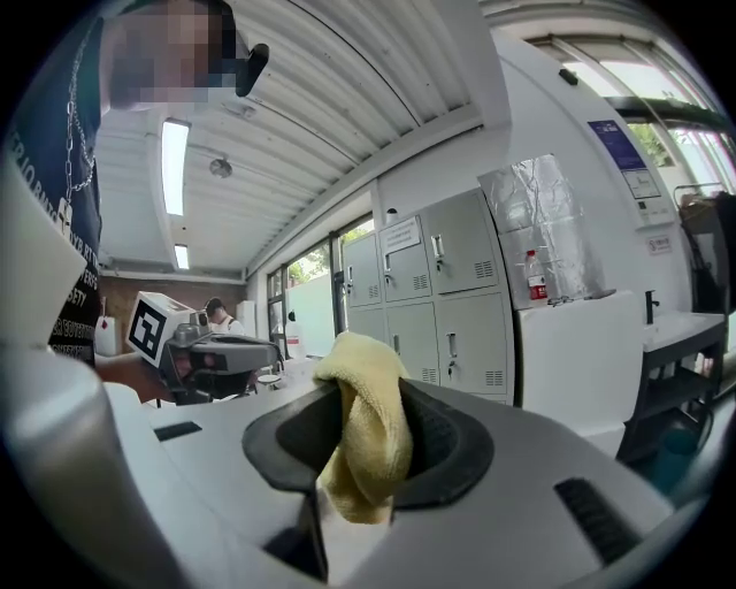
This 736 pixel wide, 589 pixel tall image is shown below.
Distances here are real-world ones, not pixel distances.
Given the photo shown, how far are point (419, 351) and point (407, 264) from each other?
1.460ft

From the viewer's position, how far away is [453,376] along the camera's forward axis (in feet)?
2.291

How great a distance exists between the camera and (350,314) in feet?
3.686

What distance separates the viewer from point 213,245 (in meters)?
2.704

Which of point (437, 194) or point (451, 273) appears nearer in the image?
point (451, 273)

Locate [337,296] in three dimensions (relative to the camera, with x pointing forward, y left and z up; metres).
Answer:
(2.364, 0.447, -0.036)

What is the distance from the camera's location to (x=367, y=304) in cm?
104.0

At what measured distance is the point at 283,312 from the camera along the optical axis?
3.448 meters

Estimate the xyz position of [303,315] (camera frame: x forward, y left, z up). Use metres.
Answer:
(3.023, 1.215, -0.402)

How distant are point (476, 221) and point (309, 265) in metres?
2.787

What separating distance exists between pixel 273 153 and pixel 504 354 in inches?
91.21

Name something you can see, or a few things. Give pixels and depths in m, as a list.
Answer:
- cloth (366, 427): 0.077 m

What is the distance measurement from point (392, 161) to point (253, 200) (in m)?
1.841

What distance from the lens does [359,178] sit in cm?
162.2

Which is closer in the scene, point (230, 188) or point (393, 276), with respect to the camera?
point (393, 276)

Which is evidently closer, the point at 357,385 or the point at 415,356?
the point at 357,385

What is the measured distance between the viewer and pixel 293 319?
321.4 cm

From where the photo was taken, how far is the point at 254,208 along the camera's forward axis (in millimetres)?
2069
